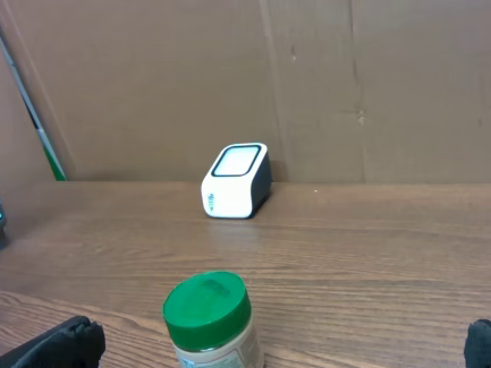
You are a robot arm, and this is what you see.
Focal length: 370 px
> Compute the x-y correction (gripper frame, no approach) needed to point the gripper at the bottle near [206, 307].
Move 2.5 inches left and 4.5 inches down.
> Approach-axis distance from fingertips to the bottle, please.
About 5.7 inches.
